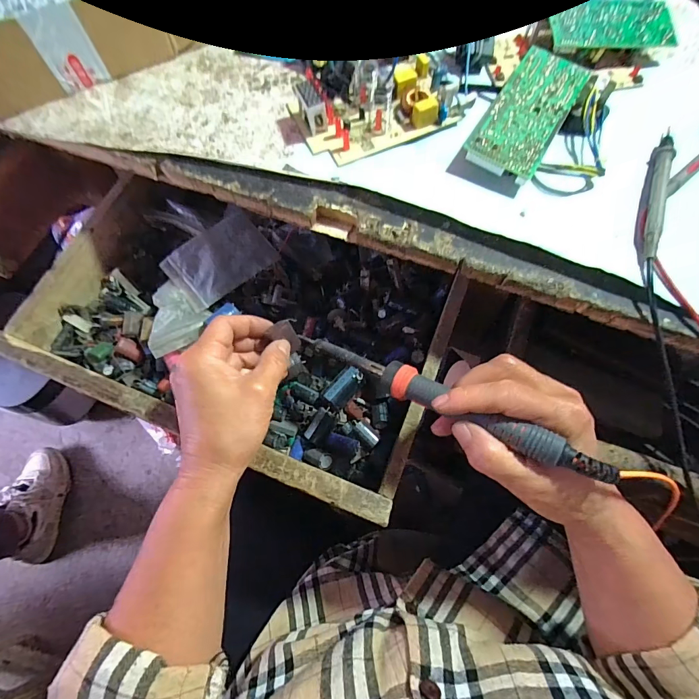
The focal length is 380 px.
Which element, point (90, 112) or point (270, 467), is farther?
point (90, 112)

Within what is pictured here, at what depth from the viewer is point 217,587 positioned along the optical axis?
27.1 centimetres

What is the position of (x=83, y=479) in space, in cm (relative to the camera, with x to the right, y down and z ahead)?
(-70.3, 34.3, 101.4)

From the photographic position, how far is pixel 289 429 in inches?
14.55

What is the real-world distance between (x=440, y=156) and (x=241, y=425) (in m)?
0.255

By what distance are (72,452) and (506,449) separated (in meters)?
1.156

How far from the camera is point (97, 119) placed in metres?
0.335

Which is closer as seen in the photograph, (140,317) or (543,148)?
(543,148)

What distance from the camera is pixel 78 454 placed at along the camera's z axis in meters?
1.021

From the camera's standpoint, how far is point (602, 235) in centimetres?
27.4

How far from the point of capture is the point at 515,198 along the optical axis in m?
0.290

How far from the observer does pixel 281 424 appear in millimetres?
371

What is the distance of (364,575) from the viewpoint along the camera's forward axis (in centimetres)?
42.5

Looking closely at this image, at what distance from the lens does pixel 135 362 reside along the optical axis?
39.1cm

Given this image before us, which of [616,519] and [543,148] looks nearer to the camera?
[616,519]

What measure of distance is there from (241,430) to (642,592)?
277mm

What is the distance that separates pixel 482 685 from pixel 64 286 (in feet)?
1.588

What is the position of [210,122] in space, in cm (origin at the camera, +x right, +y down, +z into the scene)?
(-11.9, -19.4, 32.8)

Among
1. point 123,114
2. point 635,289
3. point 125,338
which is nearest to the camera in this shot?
point 635,289

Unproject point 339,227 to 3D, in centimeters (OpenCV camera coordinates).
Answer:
(-0.8, -9.7, 30.6)

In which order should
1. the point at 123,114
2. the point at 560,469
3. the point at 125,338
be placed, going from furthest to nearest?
the point at 125,338 → the point at 123,114 → the point at 560,469

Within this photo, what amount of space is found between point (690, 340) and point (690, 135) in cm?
17.9
